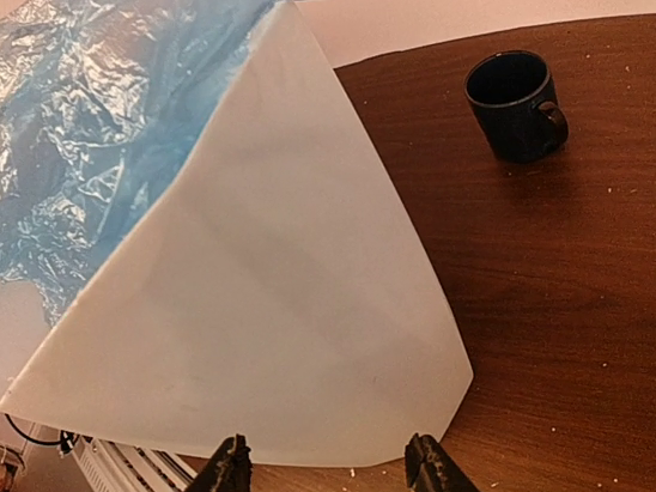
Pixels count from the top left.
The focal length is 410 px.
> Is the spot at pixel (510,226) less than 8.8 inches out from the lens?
No.
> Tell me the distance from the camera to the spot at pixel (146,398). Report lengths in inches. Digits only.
4.2
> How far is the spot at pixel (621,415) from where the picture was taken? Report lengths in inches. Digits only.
8.5
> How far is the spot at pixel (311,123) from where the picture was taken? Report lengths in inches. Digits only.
4.7
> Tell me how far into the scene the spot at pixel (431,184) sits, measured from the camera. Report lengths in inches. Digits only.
17.2
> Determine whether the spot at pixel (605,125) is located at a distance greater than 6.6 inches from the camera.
Yes.
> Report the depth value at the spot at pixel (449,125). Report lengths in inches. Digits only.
18.6
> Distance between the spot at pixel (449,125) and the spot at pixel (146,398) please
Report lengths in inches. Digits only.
18.2
